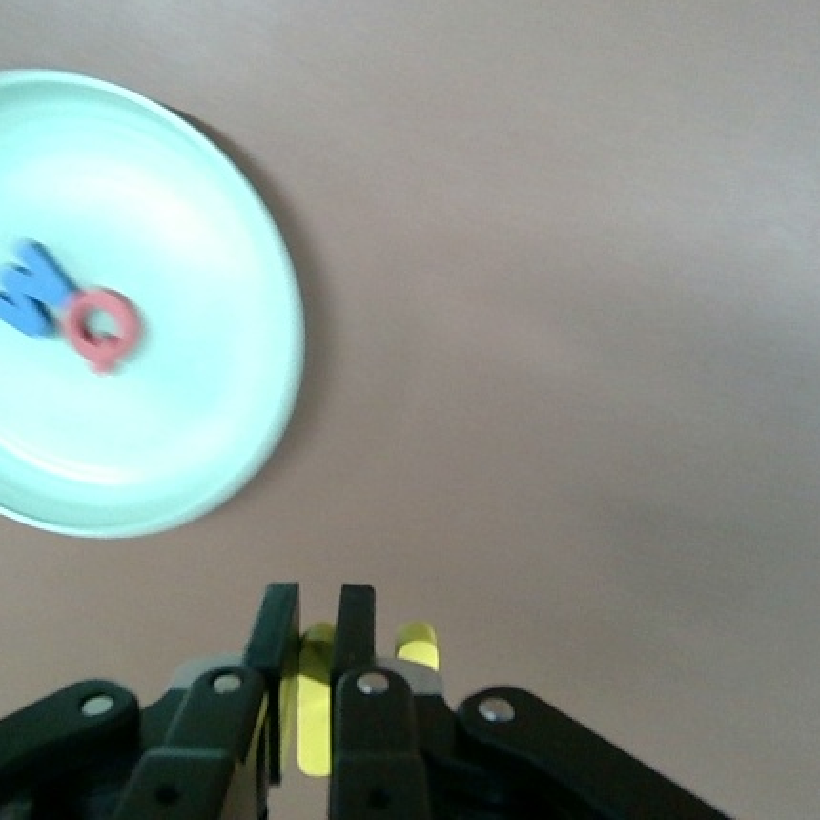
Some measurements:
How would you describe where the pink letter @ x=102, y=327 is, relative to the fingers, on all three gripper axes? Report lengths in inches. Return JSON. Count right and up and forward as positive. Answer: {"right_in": -4.3, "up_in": 2.6, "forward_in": 6.9}
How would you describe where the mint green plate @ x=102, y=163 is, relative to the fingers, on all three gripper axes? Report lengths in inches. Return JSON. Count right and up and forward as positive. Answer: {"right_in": -4.0, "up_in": 5.4, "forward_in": 6.3}
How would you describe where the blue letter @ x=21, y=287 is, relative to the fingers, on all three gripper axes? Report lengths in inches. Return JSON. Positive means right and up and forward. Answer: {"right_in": -5.6, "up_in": 3.3, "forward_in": 6.6}
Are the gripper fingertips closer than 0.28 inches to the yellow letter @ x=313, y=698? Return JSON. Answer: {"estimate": false}
